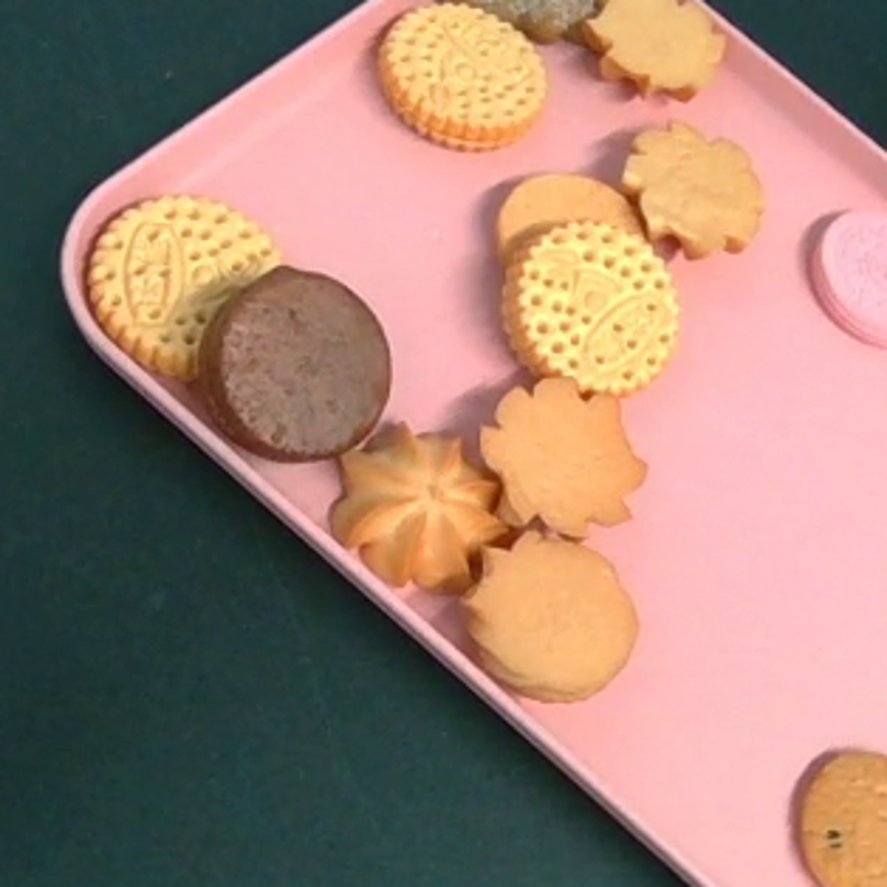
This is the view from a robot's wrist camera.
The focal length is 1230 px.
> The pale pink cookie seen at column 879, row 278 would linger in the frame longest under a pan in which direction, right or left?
Right.
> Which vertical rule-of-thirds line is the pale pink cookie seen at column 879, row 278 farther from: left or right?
Left.
